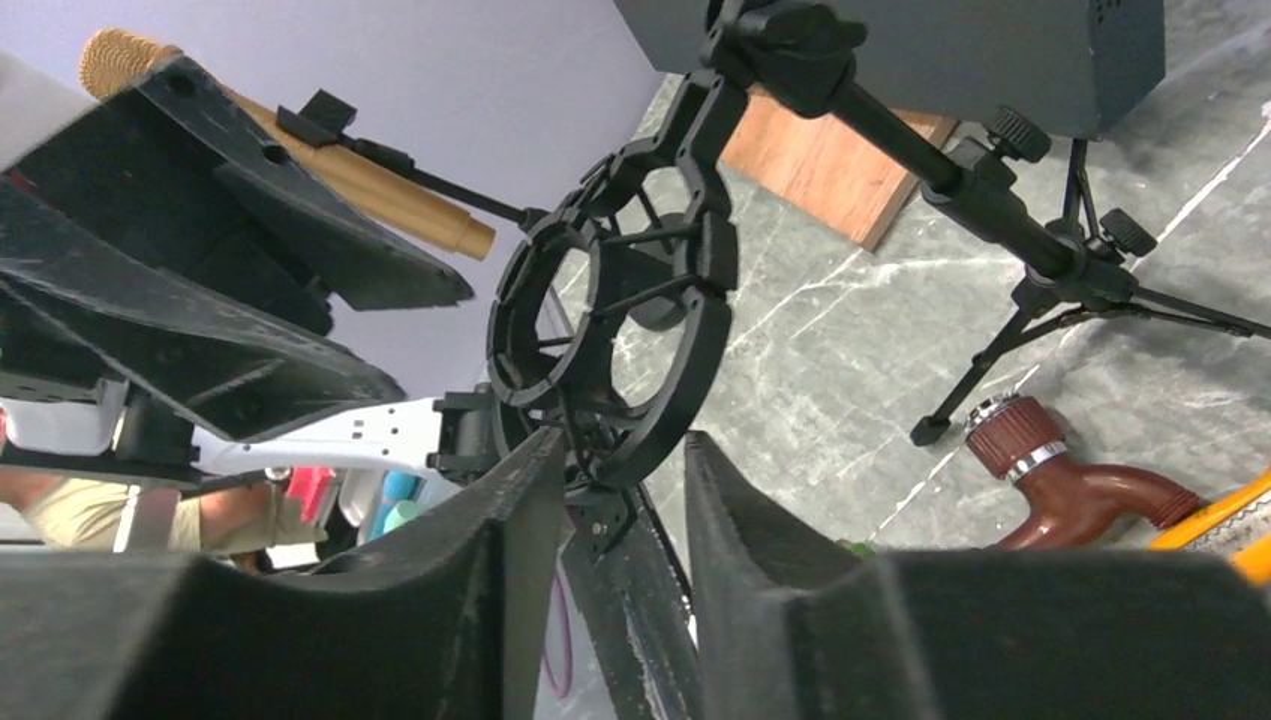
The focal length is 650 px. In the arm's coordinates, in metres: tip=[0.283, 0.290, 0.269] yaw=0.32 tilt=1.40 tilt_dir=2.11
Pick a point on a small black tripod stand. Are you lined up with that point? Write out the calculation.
Small black tripod stand: at (1109, 293)
Going straight down, the gripper lands at: (1085, 542)
Offset right in the image ≈ 0.050 m
Offset up in the image ≈ 0.089 m
Image right, in the arm's axes = (cos(yaw), sin(yaw)) = (cos(0.32), sin(0.32)) = (0.949, 0.315)
Image up, in the arm's axes = (-sin(yaw), cos(yaw)) = (-0.315, 0.949)
Move = offset right · image right + offset up · image up = 0.050 · (0.949, 0.315) + 0.089 · (-0.315, 0.949) = (0.019, 0.100) m
Goal = tip + move = (0.283, 0.290) + (0.019, 0.100) = (0.302, 0.390) m
Length of the move = √(0.019² + 0.100²) = 0.102 m
Lined up (within 0.02 m)? 0.102 ≥ 0.02, so no
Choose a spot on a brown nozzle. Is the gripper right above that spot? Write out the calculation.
Brown nozzle: at (1078, 494)
Going straight down, the gripper lands at: (1085, 542)
Offset right in the image ≈ 0.009 m
Offset up in the image ≈ 0.018 m
Image right, in the arm's axes = (cos(yaw), sin(yaw)) = (cos(0.32), sin(0.32)) = (0.949, 0.315)
Image up, in the arm's axes = (-sin(yaw), cos(yaw)) = (-0.315, 0.949)
Move = offset right · image right + offset up · image up = 0.009 · (0.949, 0.315) + 0.018 · (-0.315, 0.949) = (0.003, 0.020) m
Goal = tip + move = (0.283, 0.290) + (0.003, 0.020) = (0.286, 0.310) m
Length of the move = √(0.003² + 0.020²) = 0.02022 m
Lined up (within 0.02 m)? 0.02022 ≥ 0.02, so no
